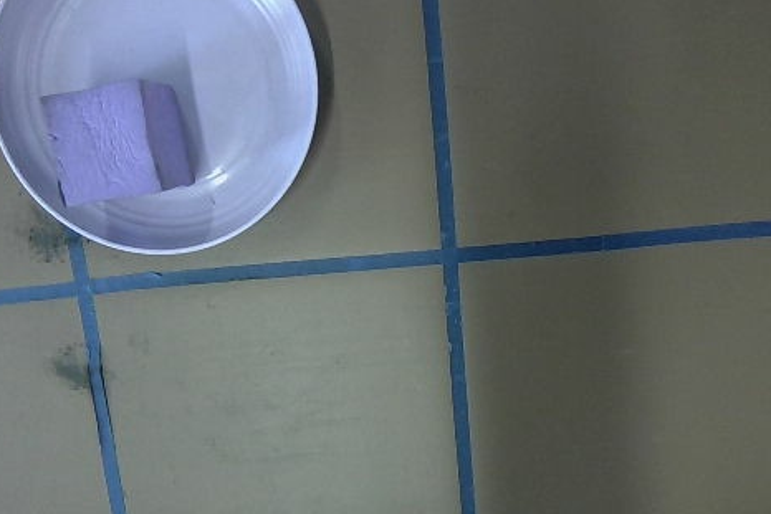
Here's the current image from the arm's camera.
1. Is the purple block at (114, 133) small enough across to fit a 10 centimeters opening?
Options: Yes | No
Yes
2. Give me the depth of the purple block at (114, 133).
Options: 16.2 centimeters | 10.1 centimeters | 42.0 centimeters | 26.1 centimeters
42.0 centimeters
